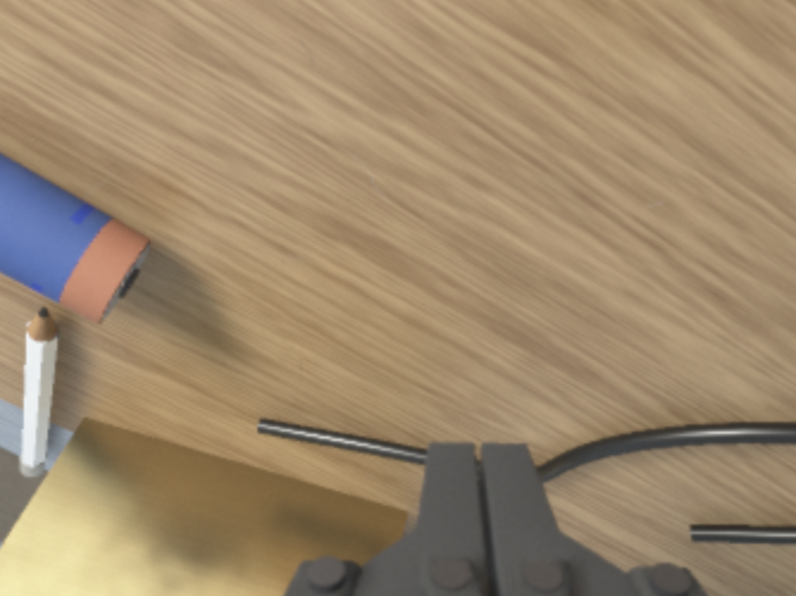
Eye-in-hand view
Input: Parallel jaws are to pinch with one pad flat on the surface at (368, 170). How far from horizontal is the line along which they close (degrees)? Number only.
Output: 90
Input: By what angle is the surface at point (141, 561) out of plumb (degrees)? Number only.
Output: 0
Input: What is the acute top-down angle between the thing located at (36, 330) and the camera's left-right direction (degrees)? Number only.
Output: 65
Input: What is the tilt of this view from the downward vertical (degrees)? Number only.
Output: 50
